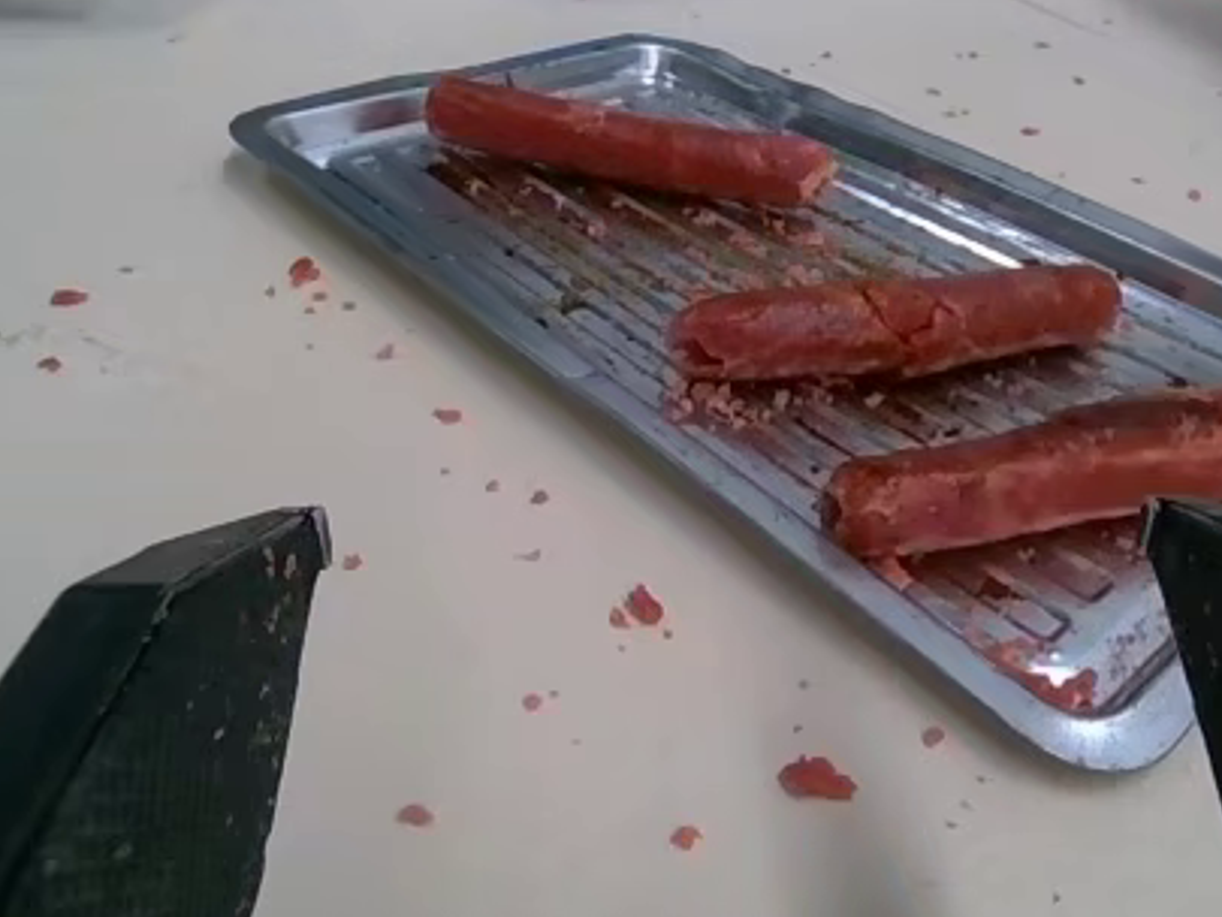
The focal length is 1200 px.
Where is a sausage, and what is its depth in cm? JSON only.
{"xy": [776, 170], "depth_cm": 27.5}
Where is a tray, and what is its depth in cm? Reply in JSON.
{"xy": [574, 269], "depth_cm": 25.2}
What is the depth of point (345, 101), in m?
0.28
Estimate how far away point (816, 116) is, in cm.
32.5
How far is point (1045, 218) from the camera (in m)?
0.29
